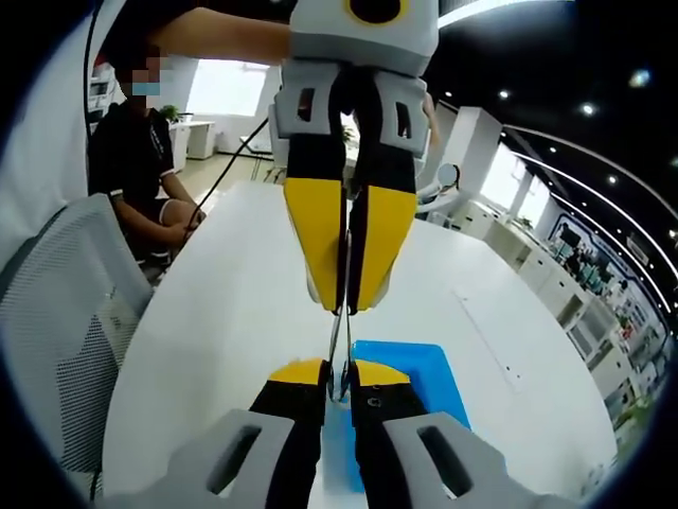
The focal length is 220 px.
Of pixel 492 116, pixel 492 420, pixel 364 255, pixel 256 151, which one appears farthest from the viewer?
pixel 492 116

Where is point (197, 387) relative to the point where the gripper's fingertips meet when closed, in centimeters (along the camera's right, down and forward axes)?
(-14.8, 6.6, 3.8)

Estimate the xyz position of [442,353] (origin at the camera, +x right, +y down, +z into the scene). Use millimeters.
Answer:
(124, 114, 236)

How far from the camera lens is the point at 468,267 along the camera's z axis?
63.5 centimetres

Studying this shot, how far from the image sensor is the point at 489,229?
8.372ft

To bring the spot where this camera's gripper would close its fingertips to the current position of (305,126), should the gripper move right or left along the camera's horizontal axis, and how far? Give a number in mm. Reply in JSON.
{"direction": "left", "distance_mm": 19}

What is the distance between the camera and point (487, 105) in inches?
108.79

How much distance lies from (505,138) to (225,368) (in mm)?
5922

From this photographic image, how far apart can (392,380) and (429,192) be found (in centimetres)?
237.3

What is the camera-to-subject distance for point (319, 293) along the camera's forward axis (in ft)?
0.25

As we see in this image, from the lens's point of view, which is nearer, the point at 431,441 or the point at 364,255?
the point at 431,441

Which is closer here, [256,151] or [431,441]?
[431,441]

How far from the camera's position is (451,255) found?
26.65 inches

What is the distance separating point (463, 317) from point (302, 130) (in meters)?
0.45

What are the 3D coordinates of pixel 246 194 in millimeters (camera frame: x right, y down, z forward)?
(-272, -188, 586)

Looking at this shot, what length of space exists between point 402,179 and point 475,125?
4498 mm

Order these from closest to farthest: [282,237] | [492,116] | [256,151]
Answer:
[282,237], [256,151], [492,116]

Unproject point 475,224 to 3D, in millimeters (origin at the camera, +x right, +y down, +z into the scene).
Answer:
(2068, -546, 2977)

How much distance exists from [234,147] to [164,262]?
13.374ft

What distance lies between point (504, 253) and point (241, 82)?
5371 millimetres

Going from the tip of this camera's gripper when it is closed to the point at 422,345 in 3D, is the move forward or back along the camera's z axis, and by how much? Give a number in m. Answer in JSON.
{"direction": "forward", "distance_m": 0.116}

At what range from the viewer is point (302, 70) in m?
0.08

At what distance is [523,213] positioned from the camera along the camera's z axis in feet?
13.89

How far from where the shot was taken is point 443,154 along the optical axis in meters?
3.93

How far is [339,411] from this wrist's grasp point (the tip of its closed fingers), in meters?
0.12

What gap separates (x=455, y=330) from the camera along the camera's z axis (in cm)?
36.2

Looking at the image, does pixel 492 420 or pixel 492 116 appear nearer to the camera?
pixel 492 420
